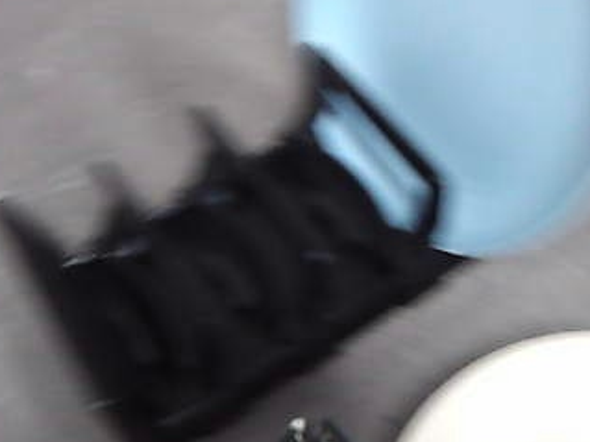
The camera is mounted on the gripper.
Operator: Give the depth of the surface at x=307, y=117 relative to the camera. Measure in cm. Tell me briefly.
Robot: 44.2 cm.
Operator: Distance of the surface at x=2, y=307 from the lens, in cm? Tell me briefly.
Robot: About 44.3 cm from the camera.
Operator: Estimate how far from the lens the surface at x=365, y=219 is. Measure in cm. Answer in a sentence.
Robot: Its depth is about 41.9 cm.
Operator: Please compute the straight-line distance between the surface at x=365, y=219 and the surface at x=49, y=426. Measure in cm. Tell me briefly.
Robot: ~18.4 cm
Operator: Give the depth of the surface at x=263, y=115 relative to the camera. Measure in cm. Tell me briefly.
Robot: Depth: 49.6 cm.
Operator: Quick one: depth of the surface at x=380, y=233, in cm? Answer in a sentence.
Robot: That's 41.3 cm.
Operator: How far does the surface at x=237, y=319 lie from the point of view of this shot, in cm? Tell me briefly.
Robot: Approximately 40.3 cm.
Operator: Estimate depth: the surface at x=49, y=426. Measure in cm. Answer in a sentence.
Robot: I'd say 40.2 cm.
